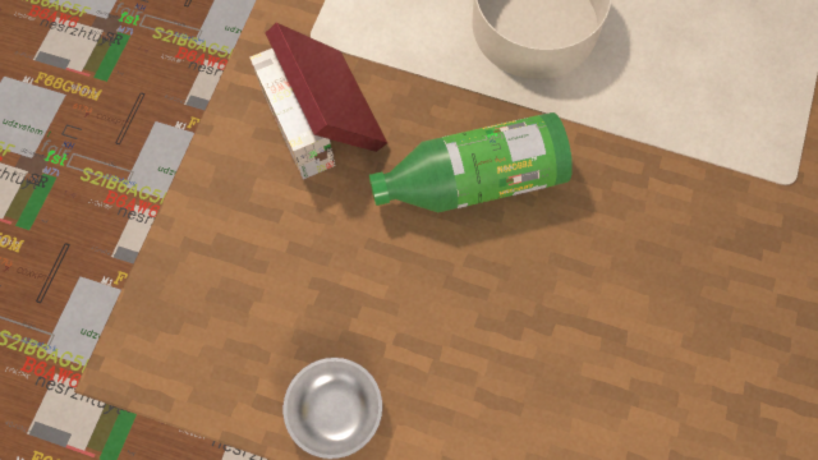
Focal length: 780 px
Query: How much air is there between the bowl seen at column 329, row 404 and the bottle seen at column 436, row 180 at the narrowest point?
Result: 5.7 inches
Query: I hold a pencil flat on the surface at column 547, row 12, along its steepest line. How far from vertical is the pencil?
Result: 90°
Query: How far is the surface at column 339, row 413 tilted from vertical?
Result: 90°
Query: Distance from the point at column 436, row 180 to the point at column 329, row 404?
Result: 8.7 inches
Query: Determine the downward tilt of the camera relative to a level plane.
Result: 70°
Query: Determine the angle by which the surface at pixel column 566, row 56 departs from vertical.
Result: 1°
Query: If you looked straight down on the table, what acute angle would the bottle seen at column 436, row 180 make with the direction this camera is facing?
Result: 77°
